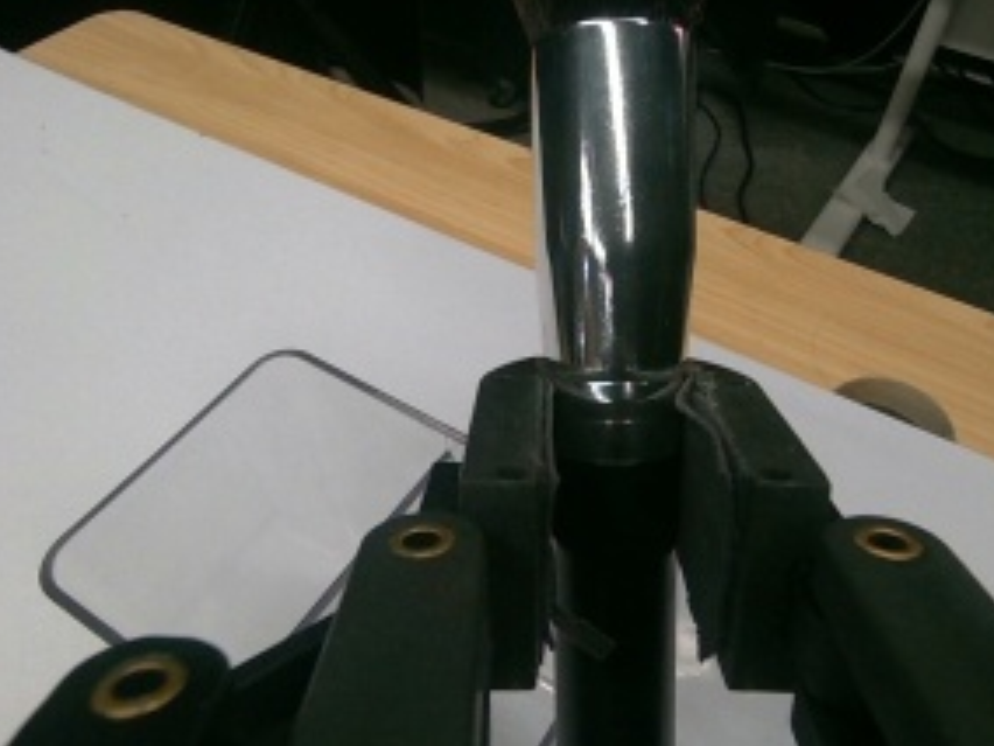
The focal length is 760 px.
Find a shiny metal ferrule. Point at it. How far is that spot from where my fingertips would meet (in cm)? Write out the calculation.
Where the fingertips would meet: at (611, 453), depth ~ 11.2 cm
Shiny metal ferrule: at (610, 68), depth ~ 9.3 cm
Forward = object depth - fingertip depth = 9.3 - 11.2 = -1.9 cm
Right of the fingertips ~ -0.2 cm
Down from the fingertips ~ -4.8 cm
Straight-line distance = sqrt(forward**2 + right**2 + down**2) = sqrt((-1.9)**2 + (-0.2)**2 + (-4.8)**2) = 5.2 cm
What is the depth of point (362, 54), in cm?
139.3
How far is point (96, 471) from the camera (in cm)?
25.8
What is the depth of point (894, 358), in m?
0.319
